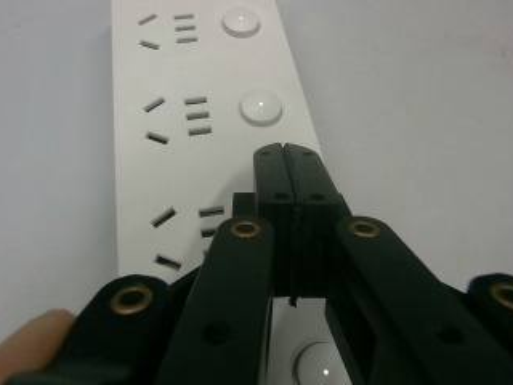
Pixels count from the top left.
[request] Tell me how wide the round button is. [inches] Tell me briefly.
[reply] Just about 0.6 inches.
